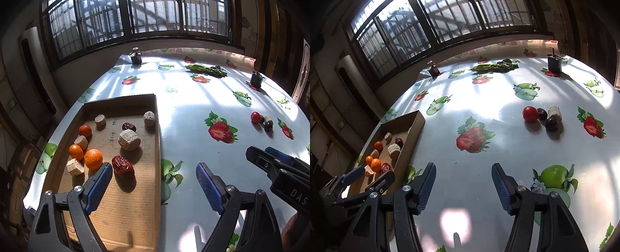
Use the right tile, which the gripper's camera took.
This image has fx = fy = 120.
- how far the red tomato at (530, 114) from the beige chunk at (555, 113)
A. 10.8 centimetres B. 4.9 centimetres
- B. 4.9 centimetres
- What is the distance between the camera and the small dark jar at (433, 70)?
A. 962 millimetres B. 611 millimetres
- B. 611 millimetres
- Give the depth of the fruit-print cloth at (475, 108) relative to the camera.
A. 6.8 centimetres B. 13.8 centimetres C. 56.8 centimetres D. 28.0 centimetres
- D. 28.0 centimetres
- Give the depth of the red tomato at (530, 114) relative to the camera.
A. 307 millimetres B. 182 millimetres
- B. 182 millimetres
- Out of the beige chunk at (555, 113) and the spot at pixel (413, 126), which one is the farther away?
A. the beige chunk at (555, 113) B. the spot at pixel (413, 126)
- B. the spot at pixel (413, 126)
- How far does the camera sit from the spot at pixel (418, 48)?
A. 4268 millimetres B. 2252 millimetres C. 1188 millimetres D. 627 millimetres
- C. 1188 millimetres
